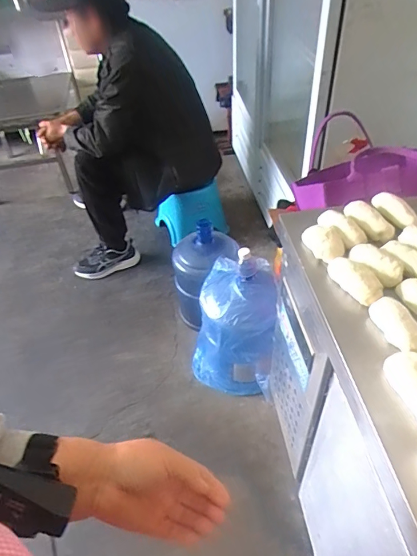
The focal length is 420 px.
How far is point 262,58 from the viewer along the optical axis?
6.141 ft

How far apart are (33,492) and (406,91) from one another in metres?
1.442

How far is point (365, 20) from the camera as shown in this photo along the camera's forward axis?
3.661 ft

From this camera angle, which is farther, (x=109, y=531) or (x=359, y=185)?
(x=109, y=531)

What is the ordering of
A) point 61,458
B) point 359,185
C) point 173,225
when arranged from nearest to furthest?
point 61,458, point 359,185, point 173,225

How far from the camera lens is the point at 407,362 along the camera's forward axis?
0.566 metres

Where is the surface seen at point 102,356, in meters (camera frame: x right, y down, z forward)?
(-0.403, 0.299, 1.607)

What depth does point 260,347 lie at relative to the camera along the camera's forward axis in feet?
4.083

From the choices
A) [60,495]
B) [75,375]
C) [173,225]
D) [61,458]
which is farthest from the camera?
[173,225]

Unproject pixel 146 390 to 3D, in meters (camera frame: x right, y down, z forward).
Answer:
(-0.220, 0.401, 1.501)

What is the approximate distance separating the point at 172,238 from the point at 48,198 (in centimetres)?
82.3

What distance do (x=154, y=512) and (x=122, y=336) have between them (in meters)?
1.293

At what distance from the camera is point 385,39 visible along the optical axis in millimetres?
1162

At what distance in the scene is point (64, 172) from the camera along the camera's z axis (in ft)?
7.750

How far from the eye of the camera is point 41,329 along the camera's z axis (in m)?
1.670

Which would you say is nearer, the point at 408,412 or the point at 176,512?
the point at 176,512

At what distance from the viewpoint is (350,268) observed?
2.230 ft

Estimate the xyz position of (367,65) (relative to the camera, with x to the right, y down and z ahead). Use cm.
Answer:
(45.3, -60.6, 120.5)

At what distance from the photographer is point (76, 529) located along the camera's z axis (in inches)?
44.95

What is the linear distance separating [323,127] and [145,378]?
3.396ft

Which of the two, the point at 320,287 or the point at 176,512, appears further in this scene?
the point at 320,287

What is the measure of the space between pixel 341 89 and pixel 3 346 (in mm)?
1504

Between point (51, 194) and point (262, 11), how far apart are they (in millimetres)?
1469
